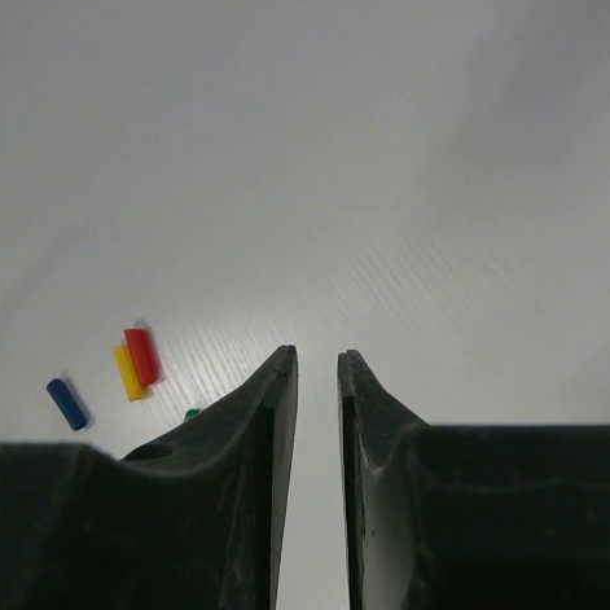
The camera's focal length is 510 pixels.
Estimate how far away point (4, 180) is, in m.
0.42
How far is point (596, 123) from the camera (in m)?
0.27
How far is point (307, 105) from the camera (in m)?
0.33
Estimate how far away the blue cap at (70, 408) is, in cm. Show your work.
Real size: about 4.4 cm
Edge pixels: (52, 379), (83, 427)
Size in the image = sqrt((83 - 52)^2 + (427 - 379)^2) = 57 px
Depth = focal length * real size / size in the image = 510 * 4.4 / 57 = 39.4 cm
